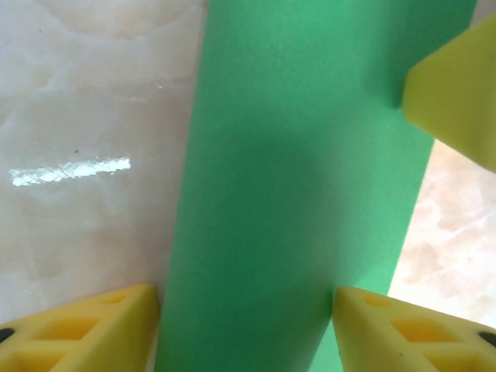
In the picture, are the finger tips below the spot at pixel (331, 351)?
No.
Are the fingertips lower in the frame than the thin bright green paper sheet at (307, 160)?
Yes.
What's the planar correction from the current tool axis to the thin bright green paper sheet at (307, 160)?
1.8 cm right, then 3.9 cm up.
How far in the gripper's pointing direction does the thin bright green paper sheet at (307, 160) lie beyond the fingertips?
About 1.8 cm.
